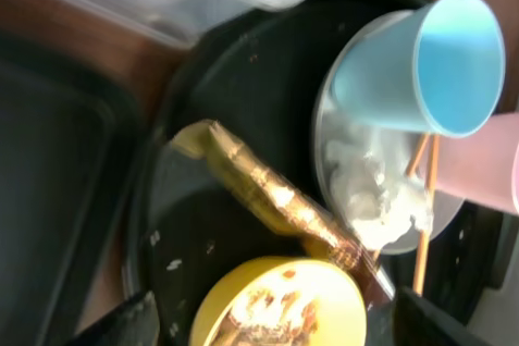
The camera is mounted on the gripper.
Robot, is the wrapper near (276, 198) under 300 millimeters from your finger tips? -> Yes
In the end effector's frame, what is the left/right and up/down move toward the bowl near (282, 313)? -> 4 millimeters right and 116 millimeters down
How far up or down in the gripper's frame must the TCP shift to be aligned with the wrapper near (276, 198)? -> 24 millimeters down
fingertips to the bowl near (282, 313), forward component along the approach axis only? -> ~108 millimeters
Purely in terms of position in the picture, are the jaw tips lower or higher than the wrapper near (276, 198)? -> Lower
